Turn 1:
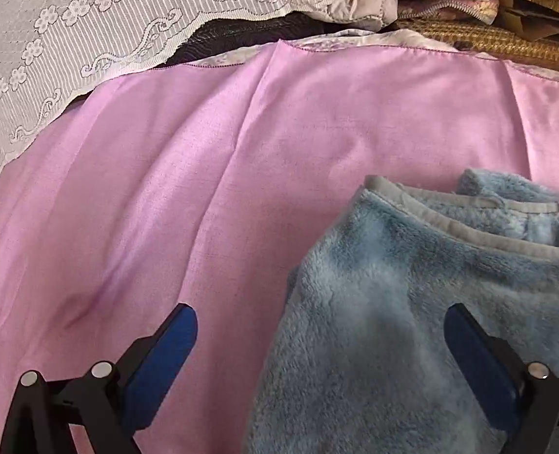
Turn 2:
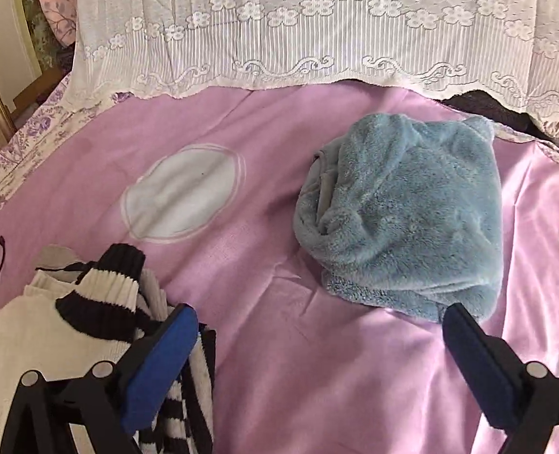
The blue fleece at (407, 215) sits 22.1 cm from the camera.
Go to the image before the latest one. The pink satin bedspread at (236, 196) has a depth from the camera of 22.3 cm.
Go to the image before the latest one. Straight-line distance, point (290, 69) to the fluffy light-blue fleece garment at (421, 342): 26.2 cm.
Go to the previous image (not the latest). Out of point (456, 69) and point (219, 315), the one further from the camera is point (456, 69).
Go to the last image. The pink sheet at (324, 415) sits 19.1 cm from the camera.
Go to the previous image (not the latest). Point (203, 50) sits 36.3 cm from the camera.
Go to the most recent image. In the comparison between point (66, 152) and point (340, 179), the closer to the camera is point (340, 179).
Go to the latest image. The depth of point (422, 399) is 19.4 cm.
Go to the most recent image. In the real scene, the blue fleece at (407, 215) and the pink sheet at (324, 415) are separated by 16.9 cm, point to point.
